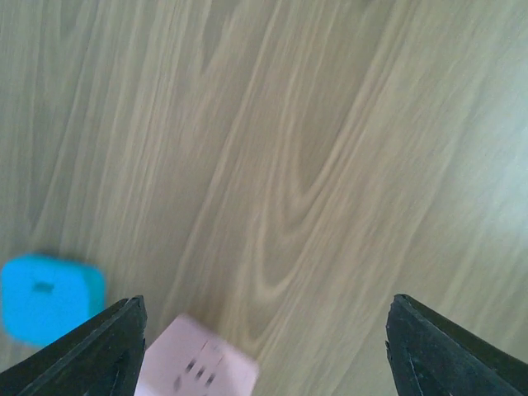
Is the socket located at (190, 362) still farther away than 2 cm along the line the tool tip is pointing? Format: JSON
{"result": true}
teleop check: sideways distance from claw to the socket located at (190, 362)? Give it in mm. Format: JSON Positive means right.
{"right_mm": -39}
